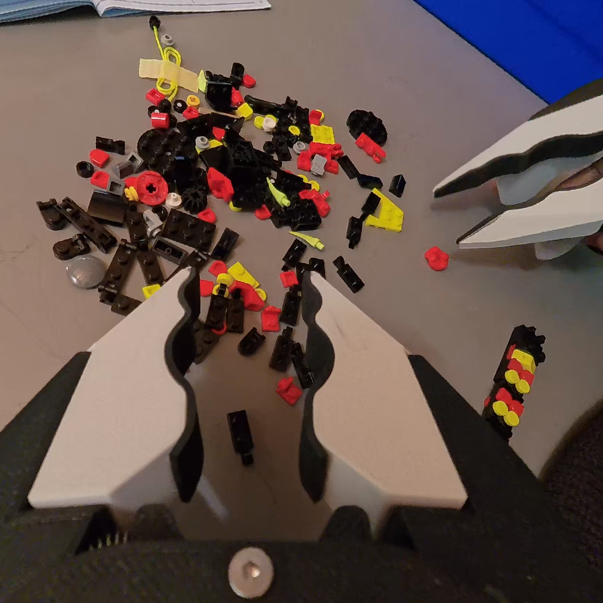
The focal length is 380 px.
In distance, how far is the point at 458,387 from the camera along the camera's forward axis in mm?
226

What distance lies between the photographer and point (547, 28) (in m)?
0.386

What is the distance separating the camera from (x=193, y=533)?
13.8 centimetres

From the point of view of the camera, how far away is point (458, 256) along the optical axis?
27.4 centimetres

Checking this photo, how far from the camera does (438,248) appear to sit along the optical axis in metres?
0.260

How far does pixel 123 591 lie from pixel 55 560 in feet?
0.045

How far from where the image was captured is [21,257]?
0.485 ft

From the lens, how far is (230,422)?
6.17 inches

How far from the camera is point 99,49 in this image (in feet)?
0.691

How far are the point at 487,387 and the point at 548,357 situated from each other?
0.212 ft

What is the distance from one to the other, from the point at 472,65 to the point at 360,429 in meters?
0.439

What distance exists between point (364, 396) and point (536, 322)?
0.245 m

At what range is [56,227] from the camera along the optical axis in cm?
15.8

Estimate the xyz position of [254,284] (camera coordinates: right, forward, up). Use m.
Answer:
(-0.025, 0.190, 0.007)

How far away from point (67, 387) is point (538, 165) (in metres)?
0.288

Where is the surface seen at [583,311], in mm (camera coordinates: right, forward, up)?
(205, 311, -10)

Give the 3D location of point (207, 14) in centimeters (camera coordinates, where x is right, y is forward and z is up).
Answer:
(-6.7, 26.3, 19.6)
